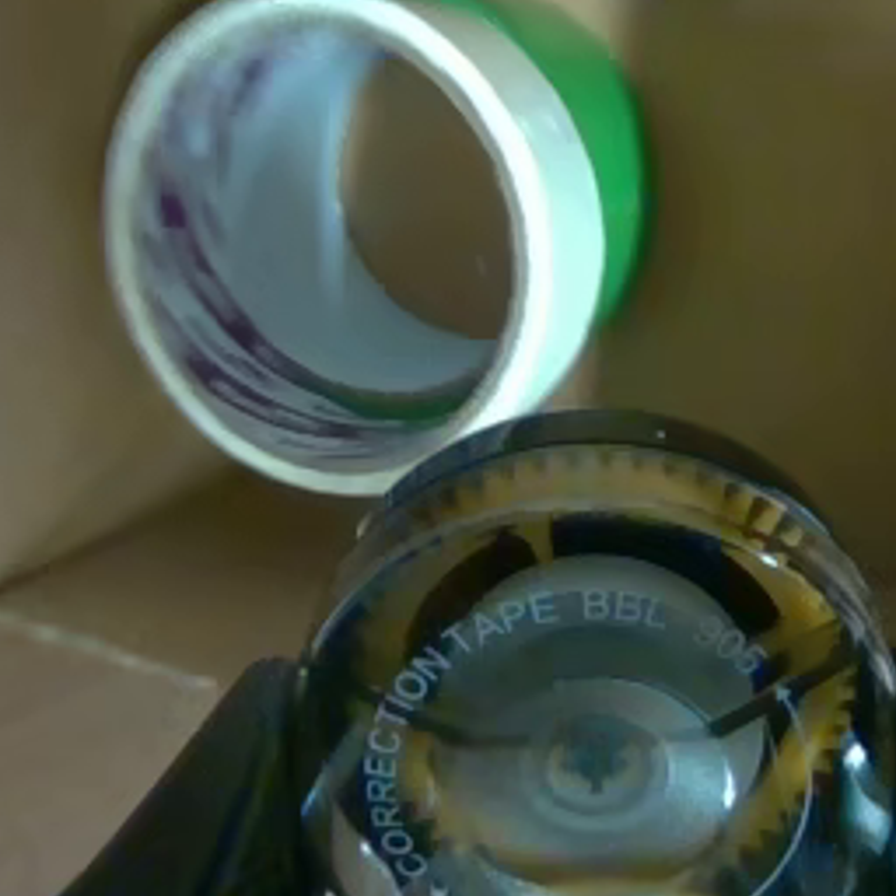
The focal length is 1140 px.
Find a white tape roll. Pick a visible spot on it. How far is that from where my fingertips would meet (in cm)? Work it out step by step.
Where the fingertips would meet: pixel (596, 711), depth ≈ 9.5 cm
White tape roll: pixel (309, 372), depth ≈ 23.0 cm
Forward = object depth − fingertip depth = 23.0 − 9.5 = 13.5 cm
Right of the fingertips ≈ -5.8 cm
Down from the fingertips ≈ -1.9 cm
Total distance = √(forward² + right² + down²) = √(13.5² + (-5.8)² + (-1.9)²) = 14.8 cm
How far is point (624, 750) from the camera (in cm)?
7.6
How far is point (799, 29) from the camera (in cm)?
23.6
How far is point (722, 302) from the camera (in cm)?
25.3
